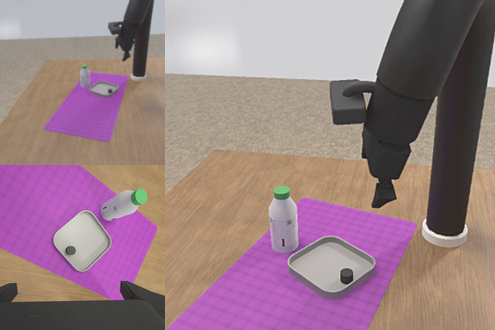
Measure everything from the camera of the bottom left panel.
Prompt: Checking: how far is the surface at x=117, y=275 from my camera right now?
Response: 40.7 cm

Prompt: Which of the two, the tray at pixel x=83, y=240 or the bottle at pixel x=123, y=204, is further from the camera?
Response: The tray

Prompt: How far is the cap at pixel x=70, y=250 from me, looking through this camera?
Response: 33.6 cm

